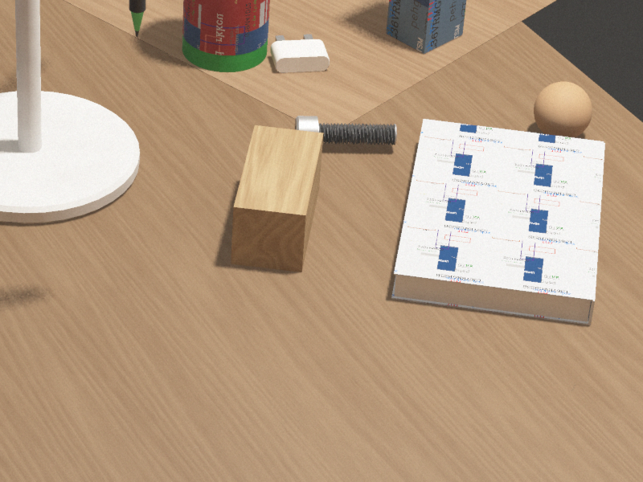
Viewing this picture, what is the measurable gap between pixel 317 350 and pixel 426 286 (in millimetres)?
92

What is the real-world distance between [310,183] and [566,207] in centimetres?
18.1

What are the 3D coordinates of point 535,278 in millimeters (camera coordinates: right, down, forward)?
(141, 25, 1471)

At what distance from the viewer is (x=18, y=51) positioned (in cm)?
152.0

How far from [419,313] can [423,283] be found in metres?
0.020

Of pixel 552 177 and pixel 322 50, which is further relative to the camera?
pixel 322 50

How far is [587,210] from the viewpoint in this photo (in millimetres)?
1539

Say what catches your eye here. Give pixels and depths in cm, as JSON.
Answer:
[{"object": "block", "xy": [276, 198], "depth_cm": 148.2}, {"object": "bolt", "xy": [349, 132], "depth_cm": 160.9}]

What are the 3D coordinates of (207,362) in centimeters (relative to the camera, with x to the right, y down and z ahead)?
(-7.2, 7.7, 141.1)

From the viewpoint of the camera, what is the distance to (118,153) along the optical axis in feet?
5.157

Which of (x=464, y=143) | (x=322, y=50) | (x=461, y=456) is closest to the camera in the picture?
(x=461, y=456)

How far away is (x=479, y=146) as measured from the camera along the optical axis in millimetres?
1596

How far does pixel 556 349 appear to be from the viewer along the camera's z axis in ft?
4.738

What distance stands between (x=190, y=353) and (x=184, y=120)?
0.894 feet

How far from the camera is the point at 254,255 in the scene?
1.492 meters

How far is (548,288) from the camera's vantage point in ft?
4.798

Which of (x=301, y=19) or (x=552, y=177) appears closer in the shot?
(x=552, y=177)

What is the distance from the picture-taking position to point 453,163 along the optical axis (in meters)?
1.576
